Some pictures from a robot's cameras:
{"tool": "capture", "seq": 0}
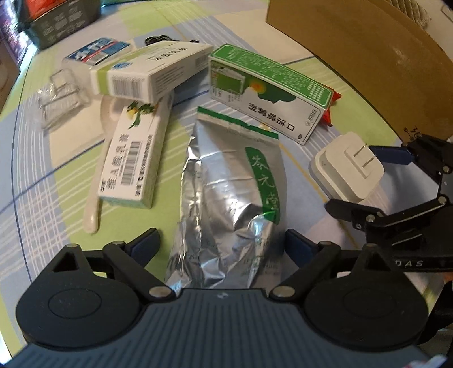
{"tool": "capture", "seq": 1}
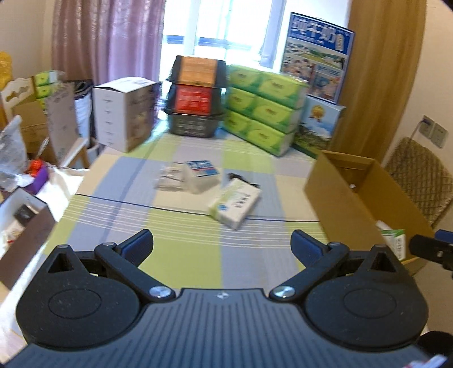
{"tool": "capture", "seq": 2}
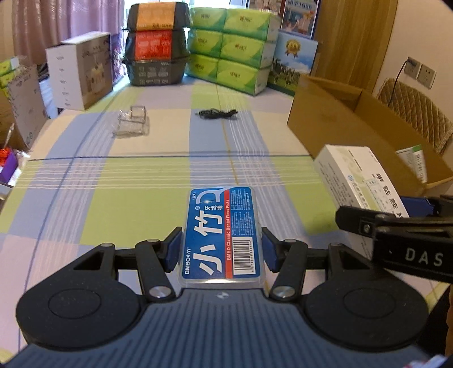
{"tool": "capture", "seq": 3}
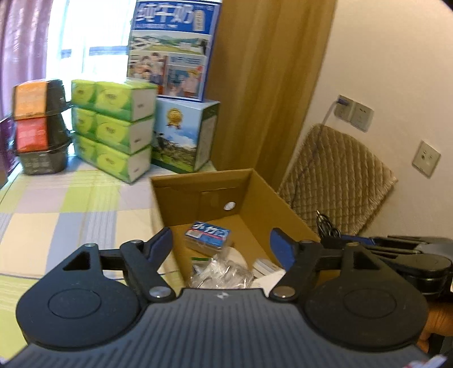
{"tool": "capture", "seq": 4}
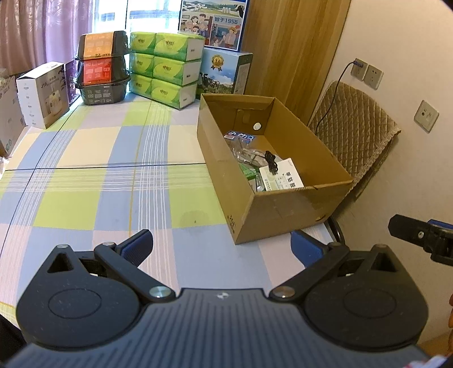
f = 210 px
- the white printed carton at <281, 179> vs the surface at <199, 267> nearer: surface at <199, 267>
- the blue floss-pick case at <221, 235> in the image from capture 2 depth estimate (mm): 132
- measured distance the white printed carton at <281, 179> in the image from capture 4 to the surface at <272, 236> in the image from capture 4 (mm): 111
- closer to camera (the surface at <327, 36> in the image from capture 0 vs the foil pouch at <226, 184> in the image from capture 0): foil pouch at <226, 184> in the image from capture 0
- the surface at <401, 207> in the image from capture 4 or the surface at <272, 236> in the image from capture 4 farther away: surface at <401, 207> in the image from capture 4
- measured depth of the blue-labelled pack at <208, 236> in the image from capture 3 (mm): 378
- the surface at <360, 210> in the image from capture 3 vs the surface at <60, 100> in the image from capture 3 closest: surface at <60, 100> in the image from capture 3
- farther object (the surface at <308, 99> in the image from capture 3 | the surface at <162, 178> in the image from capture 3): surface at <308, 99> in the image from capture 3
